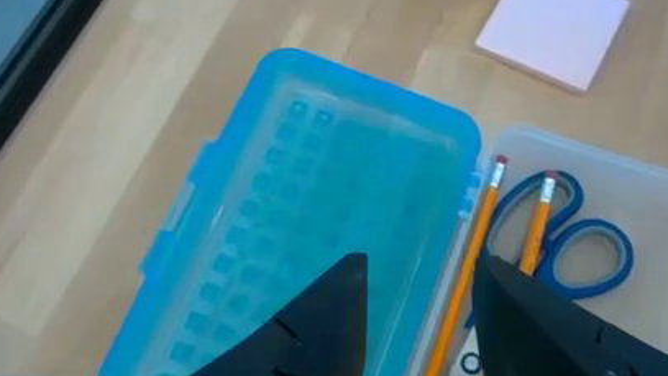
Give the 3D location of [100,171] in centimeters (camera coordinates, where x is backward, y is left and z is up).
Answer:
(-35.6, 15.0, 1.1)

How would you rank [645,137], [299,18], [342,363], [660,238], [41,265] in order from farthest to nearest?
[299,18], [41,265], [645,137], [660,238], [342,363]

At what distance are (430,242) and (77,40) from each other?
0.293 metres

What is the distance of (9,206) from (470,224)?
0.292 meters

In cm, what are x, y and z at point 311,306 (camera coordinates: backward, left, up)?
(-8.1, 0.3, -1.8)

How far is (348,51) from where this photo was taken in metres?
0.359

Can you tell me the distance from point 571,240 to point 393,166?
4.32 inches

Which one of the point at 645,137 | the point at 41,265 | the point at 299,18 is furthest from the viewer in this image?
the point at 299,18

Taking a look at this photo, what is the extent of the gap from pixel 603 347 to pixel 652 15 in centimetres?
34.7

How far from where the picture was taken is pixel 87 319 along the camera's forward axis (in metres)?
0.322

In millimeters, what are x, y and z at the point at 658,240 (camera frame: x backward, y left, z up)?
(-278, -179, -29)

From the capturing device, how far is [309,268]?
0.987 feet

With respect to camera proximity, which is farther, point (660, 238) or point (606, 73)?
point (606, 73)

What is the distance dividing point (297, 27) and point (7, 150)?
21.3 centimetres

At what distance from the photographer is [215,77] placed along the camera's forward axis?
36.8cm

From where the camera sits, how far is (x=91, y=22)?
40.2cm

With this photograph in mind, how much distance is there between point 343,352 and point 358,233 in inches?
9.03

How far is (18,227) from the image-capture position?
0.351 meters

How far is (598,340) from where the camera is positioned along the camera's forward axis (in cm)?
6.7

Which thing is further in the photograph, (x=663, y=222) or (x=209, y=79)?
(x=209, y=79)

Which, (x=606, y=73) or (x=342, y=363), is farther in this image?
(x=606, y=73)

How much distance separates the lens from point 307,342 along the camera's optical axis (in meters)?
0.070

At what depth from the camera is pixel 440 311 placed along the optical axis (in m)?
0.280
